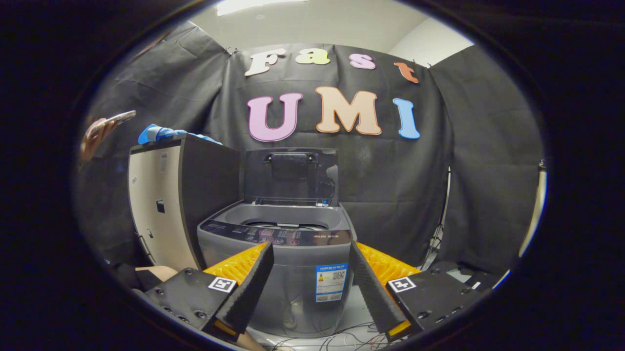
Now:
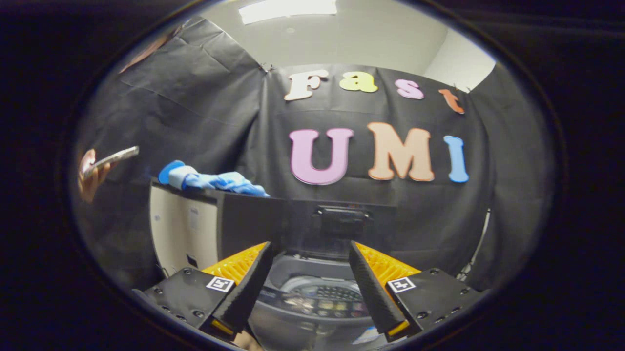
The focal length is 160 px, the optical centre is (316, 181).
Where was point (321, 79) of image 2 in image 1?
[279, 56]
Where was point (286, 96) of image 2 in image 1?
[246, 73]
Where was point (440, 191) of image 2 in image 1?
[390, 145]
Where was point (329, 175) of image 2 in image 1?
[281, 132]
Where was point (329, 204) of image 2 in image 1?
[278, 151]
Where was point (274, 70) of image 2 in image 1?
[237, 53]
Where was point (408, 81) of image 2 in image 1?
[363, 55]
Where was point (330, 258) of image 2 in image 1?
[284, 201]
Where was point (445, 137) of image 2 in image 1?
[394, 100]
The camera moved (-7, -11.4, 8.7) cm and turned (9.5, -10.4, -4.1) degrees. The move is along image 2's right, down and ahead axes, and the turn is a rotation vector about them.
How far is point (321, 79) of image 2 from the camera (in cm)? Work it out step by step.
Same point in image 1: (279, 56)
Lens distortion: too large to triangulate
Estimated depth ≈ 79.1 cm
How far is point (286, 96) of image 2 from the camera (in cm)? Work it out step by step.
Same point in image 1: (246, 73)
Lens distortion: too large to triangulate
Estimated depth ≈ 80.2 cm
